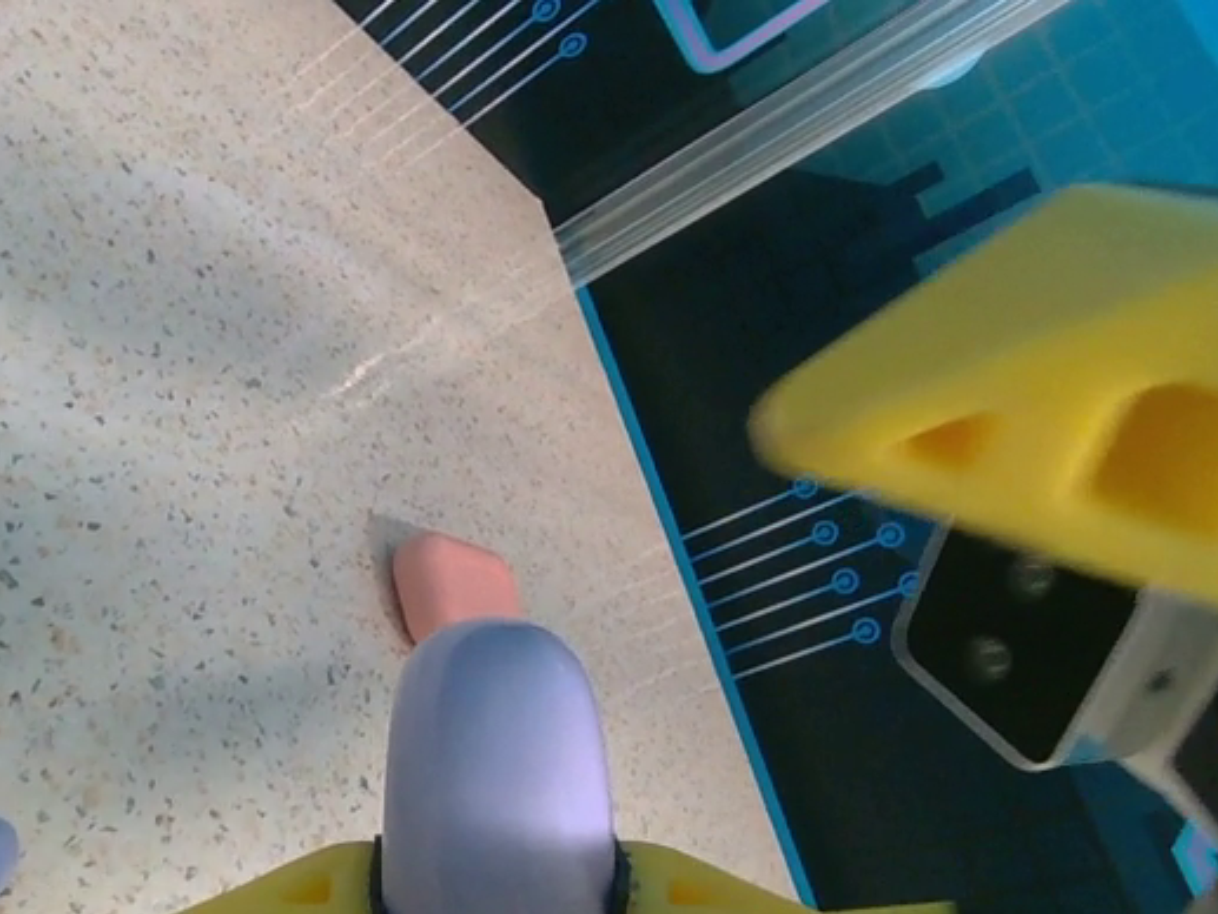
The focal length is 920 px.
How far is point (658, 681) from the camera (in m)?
0.497
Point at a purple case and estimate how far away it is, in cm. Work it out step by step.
Position in the image: (491, 754)
Edges: (382, 875), (613, 875)
Span in the image = 613 − 382 = 231 px
True span ≈ 1.9 cm
Distance from the camera = focal length × true span ÷ span in the image = 920 × 1.9 ÷ 231 = 7.6 cm
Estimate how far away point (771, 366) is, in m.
0.674
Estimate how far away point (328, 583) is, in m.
0.281
